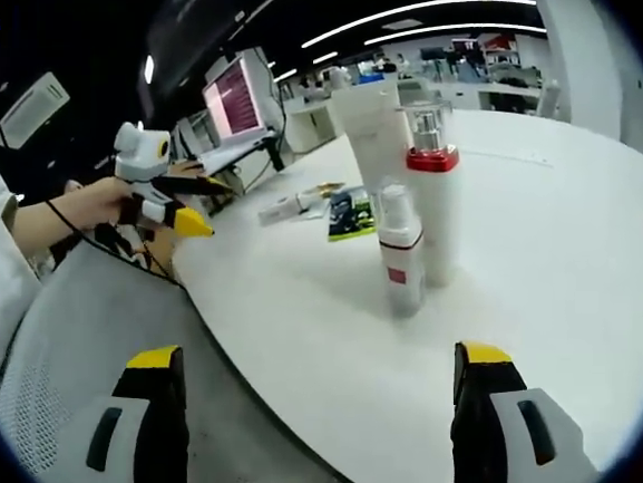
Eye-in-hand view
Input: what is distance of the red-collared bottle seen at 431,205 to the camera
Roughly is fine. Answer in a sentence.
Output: The camera sees the red-collared bottle seen at 431,205 at a depth of 0.17 m.
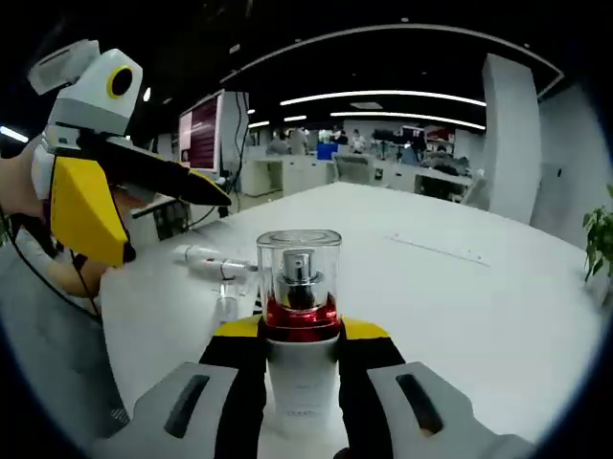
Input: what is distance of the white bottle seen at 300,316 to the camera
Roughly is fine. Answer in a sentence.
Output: The camera sees the white bottle seen at 300,316 at a depth of 0.09 m.
